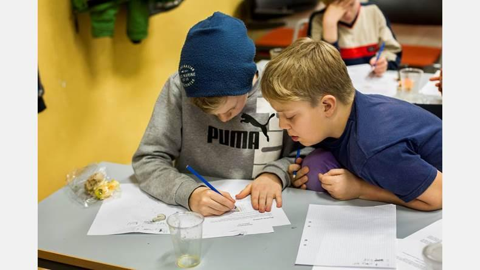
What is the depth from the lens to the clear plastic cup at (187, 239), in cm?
107.8
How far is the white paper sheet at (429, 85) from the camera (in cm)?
215.2
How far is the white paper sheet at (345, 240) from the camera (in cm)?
114.8
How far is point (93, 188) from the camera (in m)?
1.436
